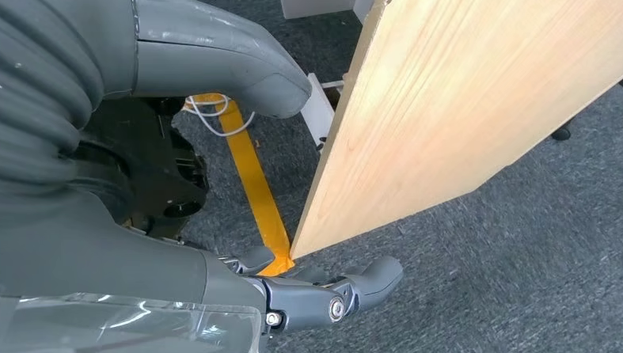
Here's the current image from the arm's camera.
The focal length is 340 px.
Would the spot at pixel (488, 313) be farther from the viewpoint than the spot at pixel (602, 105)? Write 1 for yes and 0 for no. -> 0
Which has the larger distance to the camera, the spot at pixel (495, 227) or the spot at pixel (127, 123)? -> spot at pixel (495, 227)
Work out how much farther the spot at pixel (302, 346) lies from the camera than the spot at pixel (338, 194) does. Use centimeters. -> 19.2
